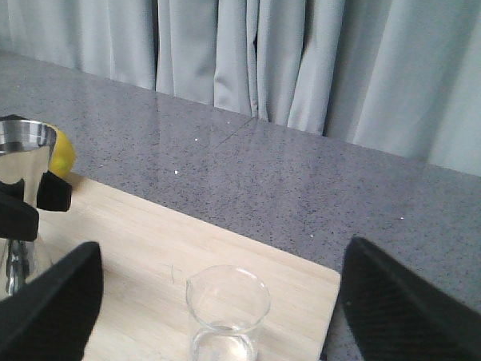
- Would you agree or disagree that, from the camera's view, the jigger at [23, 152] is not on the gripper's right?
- agree
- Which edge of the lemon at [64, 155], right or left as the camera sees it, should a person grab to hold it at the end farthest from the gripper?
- left
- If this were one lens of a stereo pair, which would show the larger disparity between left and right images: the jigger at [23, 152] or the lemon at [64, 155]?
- the jigger
